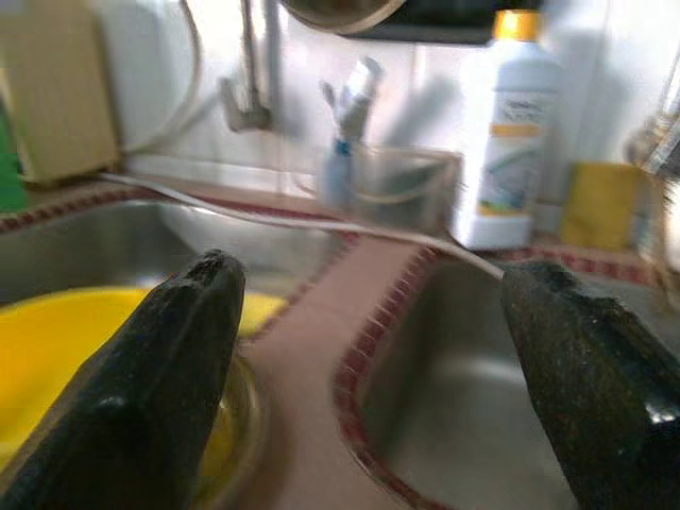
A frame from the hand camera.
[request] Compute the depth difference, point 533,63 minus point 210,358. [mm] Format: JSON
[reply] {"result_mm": 307}
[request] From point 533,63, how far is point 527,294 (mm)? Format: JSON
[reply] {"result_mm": 370}
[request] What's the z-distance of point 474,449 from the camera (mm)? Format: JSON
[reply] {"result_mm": 413}
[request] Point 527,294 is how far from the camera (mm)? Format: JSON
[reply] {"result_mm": 89}
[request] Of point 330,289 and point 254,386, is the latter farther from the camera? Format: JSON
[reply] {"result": false}
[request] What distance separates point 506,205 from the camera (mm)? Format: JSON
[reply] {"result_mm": 436}
